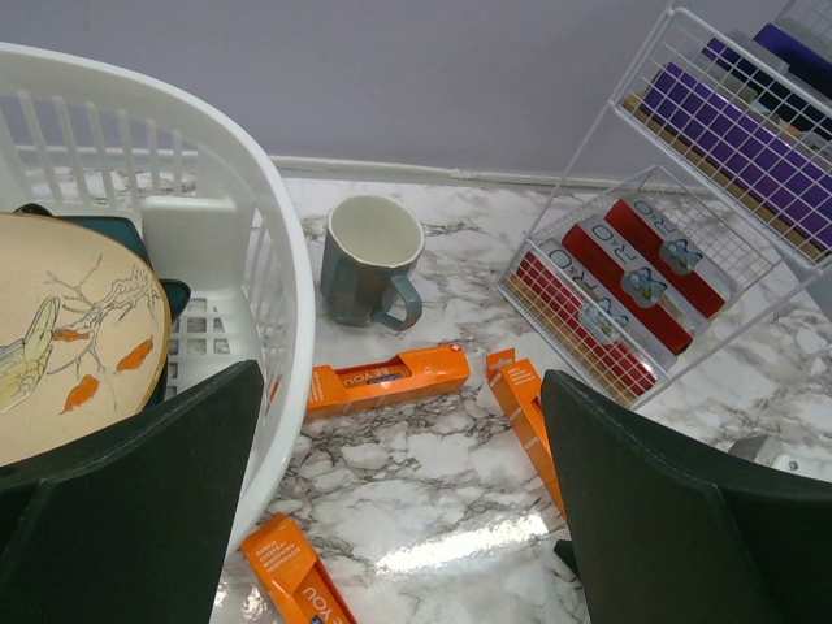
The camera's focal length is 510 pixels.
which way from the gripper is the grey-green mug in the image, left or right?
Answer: left
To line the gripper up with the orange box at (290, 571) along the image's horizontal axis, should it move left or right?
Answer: left
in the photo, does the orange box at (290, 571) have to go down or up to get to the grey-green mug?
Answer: up
